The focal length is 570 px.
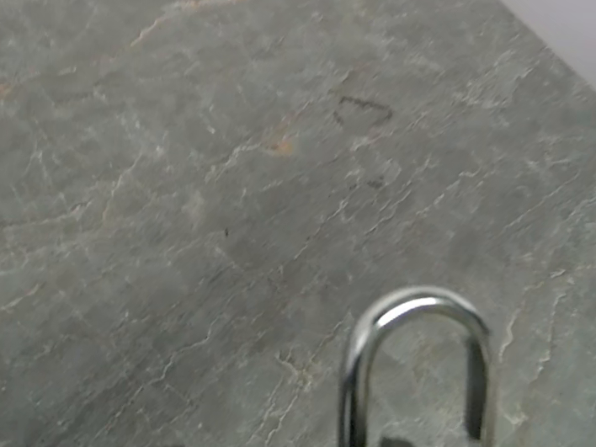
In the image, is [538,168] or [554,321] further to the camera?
[538,168]

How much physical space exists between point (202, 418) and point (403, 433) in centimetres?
9.9

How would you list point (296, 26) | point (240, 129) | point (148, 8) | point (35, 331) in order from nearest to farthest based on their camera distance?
point (35, 331)
point (240, 129)
point (148, 8)
point (296, 26)

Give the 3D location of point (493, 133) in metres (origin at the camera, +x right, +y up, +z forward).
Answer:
(0.149, 0.067, 0.439)

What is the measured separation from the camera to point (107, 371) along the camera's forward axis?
0.887 ft

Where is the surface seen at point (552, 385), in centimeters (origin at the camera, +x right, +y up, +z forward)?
(13.9, -8.1, 33.0)

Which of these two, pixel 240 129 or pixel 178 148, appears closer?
pixel 178 148

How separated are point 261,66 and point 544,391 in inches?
10.50

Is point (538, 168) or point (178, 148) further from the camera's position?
point (538, 168)

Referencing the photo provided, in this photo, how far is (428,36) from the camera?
489 millimetres

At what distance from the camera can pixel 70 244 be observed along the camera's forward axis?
0.979 ft

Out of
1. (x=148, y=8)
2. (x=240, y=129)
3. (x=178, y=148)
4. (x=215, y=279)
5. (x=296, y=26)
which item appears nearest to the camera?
(x=215, y=279)

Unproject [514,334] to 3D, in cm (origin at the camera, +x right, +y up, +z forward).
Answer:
(12.4, -5.7, 34.1)

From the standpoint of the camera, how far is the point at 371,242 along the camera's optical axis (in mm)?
351

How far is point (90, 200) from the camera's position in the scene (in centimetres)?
31.6

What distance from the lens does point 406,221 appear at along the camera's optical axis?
0.367 meters

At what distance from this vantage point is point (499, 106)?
0.459m

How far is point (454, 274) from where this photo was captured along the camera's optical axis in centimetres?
35.5

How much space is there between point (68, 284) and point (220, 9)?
0.814 ft

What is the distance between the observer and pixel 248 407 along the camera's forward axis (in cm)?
27.9

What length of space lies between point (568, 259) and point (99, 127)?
0.313 meters

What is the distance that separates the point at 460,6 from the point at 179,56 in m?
0.287

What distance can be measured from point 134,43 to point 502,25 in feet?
1.131
